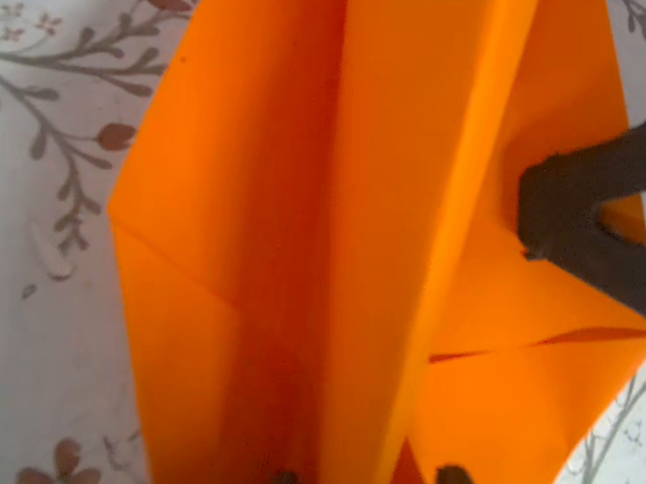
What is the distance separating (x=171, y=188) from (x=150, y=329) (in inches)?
0.96

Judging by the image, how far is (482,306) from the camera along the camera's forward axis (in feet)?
0.378

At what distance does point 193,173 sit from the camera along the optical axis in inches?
4.03

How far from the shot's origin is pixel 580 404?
12.4cm

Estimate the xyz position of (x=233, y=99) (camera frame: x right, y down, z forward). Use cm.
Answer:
(-1.7, -2.6, 10.3)

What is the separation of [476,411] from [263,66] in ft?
0.269

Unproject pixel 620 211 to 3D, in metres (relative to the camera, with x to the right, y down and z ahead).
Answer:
(0.061, -0.006, 0.102)

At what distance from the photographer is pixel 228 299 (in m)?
0.103

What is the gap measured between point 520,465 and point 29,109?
12.1 cm

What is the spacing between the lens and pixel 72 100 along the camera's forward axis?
0.328 feet

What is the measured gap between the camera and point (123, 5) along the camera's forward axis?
102 mm

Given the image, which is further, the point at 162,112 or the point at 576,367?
the point at 576,367

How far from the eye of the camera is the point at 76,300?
0.101m

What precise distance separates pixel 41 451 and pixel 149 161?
51 millimetres

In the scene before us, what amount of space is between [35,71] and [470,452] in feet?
0.367

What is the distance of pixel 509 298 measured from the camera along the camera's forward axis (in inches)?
4.58

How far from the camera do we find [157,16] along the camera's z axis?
103mm

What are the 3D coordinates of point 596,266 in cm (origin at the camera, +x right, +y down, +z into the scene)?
(5.2, 0.4, 9.6)
